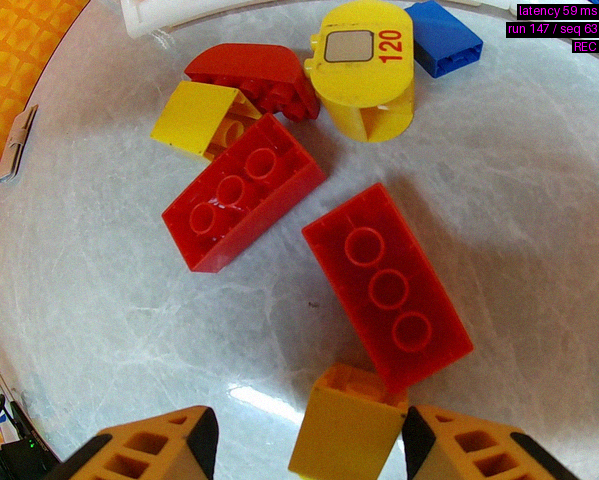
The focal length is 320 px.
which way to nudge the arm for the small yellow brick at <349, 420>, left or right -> right
